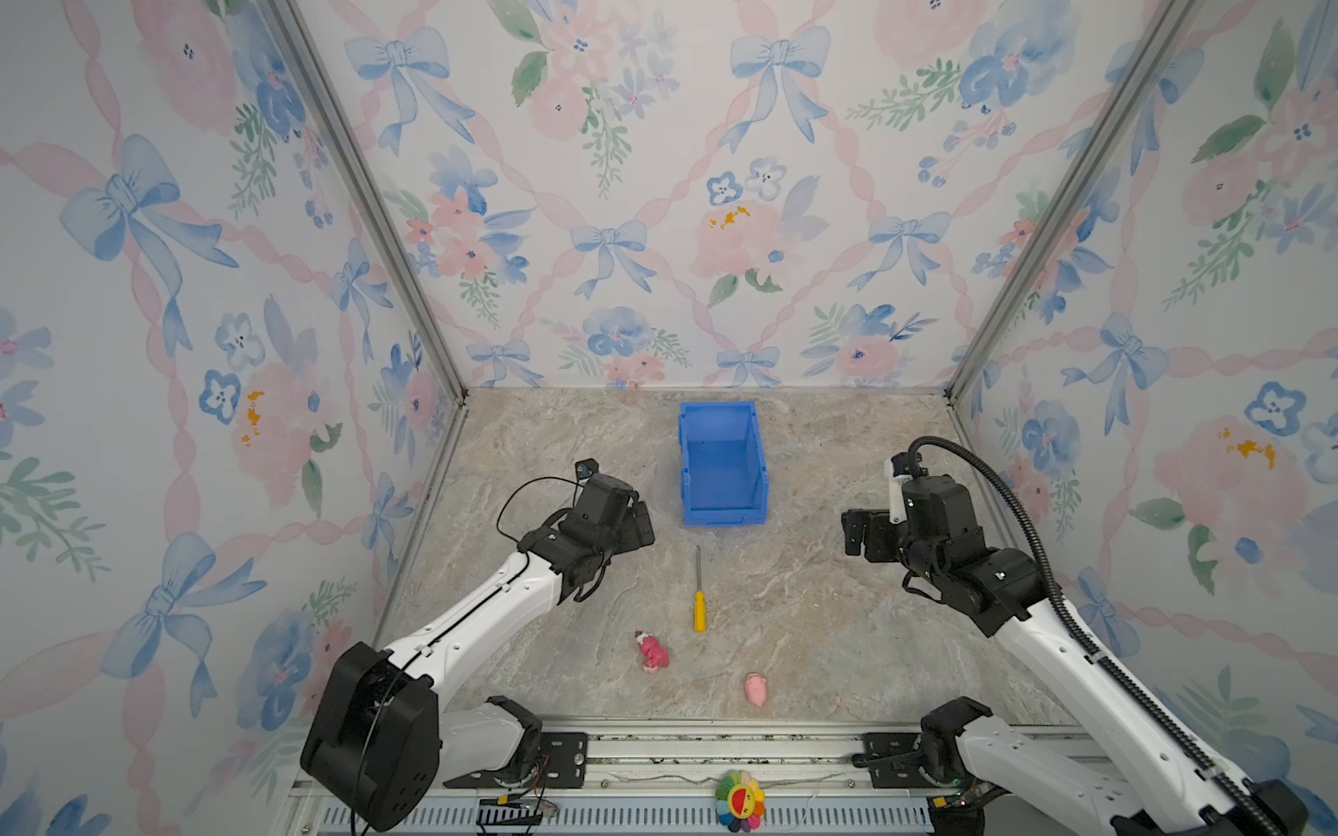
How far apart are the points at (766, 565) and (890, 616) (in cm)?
22.4
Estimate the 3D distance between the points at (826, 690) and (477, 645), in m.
0.578
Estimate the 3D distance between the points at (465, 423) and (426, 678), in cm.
82.7
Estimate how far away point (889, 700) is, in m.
0.811
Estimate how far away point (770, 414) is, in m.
1.186
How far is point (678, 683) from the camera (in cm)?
82.7
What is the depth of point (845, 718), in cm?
79.7
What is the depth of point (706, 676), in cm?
83.4
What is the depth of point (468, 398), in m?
1.246
